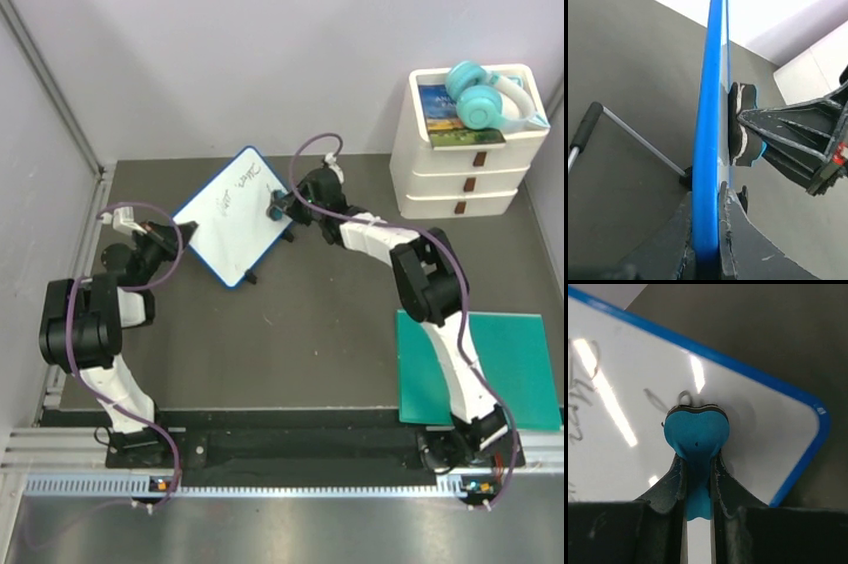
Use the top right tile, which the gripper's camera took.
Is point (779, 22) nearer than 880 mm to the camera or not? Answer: Yes
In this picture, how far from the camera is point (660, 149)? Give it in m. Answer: Roughly 0.367 m
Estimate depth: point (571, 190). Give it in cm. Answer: Roughly 27.2 cm
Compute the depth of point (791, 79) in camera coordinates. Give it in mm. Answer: Roughly 681 mm
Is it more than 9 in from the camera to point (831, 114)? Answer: Yes
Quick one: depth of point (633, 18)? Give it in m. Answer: Roughly 0.446 m
